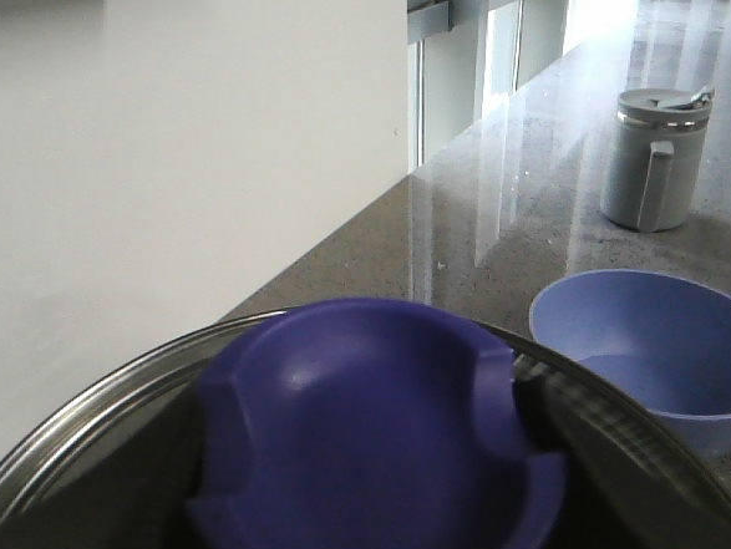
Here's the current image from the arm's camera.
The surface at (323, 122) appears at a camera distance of 579 mm.
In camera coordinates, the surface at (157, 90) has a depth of 404 mm.
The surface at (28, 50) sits 326 mm from the camera.
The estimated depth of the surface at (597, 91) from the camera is 1050 mm.
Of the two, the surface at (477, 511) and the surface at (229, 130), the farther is the surface at (229, 130).
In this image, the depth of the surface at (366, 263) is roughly 588 mm.
